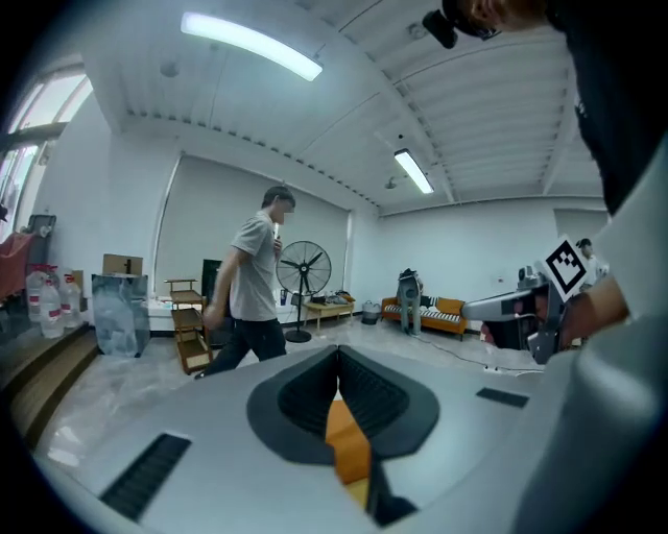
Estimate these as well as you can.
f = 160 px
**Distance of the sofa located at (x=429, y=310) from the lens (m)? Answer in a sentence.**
The camera depth at the sofa located at (x=429, y=310) is 2.88 m.

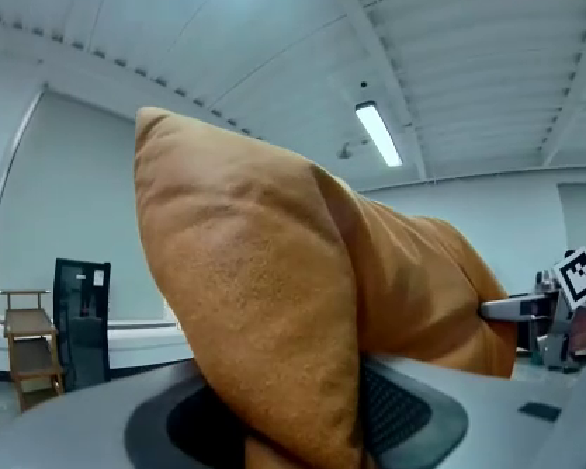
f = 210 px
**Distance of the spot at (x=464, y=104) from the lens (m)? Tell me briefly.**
The camera depth at the spot at (x=464, y=104) is 1.73 m.

